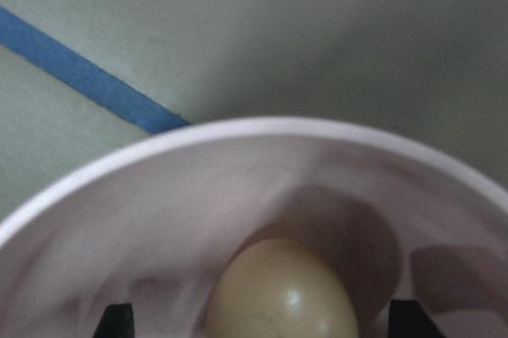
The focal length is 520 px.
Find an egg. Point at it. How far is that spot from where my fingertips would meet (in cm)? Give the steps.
Where the fingertips would meet: pixel (258, 325), depth ≈ 16.0 cm
Egg: pixel (281, 325), depth ≈ 13.4 cm
Forward = object depth − fingertip depth = 13.4 − 16.0 = -2.6 cm
Right of the fingertips ≈ 0.4 cm
Down from the fingertips ≈ -1.0 cm
Total distance = √(forward² + right² + down²) = √((-2.6)² + 0.4² + (-1.0)²) = 2.8 cm
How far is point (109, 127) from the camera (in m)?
0.164
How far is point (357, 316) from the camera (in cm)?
16.3
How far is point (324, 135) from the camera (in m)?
0.096
